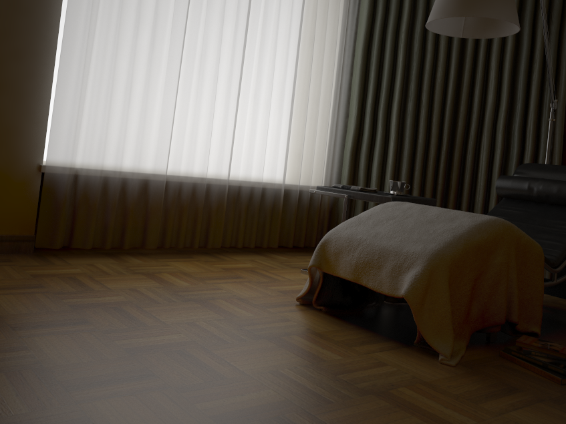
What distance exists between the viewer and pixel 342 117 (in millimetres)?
4382

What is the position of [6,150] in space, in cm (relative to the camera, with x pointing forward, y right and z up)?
(303, -144, 32)

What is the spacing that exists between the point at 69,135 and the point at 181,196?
2.61ft

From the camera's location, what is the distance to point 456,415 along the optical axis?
1.73 m

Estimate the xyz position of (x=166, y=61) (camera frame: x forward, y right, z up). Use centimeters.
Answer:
(343, -69, 90)

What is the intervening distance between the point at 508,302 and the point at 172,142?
2067mm

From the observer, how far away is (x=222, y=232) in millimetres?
3890

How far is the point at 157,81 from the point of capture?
3.42 m

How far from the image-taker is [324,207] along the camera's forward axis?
14.4ft

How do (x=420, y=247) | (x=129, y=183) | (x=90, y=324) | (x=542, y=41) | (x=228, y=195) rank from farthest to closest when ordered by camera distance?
(x=542, y=41), (x=228, y=195), (x=129, y=183), (x=420, y=247), (x=90, y=324)

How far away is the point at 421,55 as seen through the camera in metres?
4.23

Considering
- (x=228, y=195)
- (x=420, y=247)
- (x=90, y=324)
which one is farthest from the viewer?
(x=228, y=195)

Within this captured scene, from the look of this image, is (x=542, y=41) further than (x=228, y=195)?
Yes

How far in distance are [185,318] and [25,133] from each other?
1.48m

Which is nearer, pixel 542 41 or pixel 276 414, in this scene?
pixel 276 414

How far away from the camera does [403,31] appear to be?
13.8 feet

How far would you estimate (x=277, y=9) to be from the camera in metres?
3.86

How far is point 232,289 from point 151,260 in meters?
0.70

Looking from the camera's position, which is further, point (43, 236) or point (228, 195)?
point (228, 195)

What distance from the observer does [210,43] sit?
141 inches

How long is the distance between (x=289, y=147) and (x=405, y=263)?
75.7 inches

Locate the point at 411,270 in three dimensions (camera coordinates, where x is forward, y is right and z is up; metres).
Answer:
(2.28, 0.48, -0.22)

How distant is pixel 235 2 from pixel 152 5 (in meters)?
0.59
